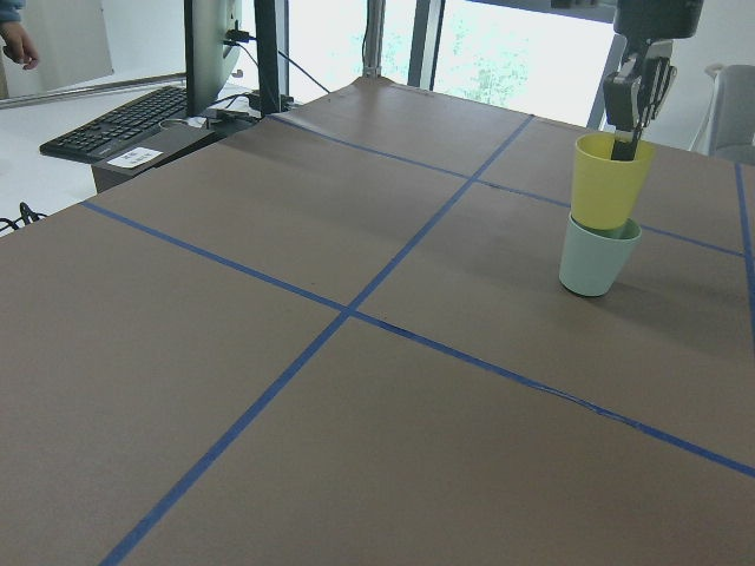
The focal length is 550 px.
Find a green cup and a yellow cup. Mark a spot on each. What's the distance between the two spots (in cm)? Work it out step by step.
Green cup: pixel (597, 256), depth ≈ 58.7 cm
Yellow cup: pixel (611, 182), depth ≈ 54.8 cm
Difference in the image plane ≈ 7.2 cm
Depth difference = 58.7 − 54.8 = 3.9 cm
Total distance = √(difference in the image plane² + depth difference²) = √(7.2² + 3.9²) = 8.2 cm
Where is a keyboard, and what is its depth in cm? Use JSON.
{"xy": [118, 125], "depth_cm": 111.0}
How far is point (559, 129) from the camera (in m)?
1.081
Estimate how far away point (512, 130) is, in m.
1.053
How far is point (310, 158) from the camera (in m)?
0.866
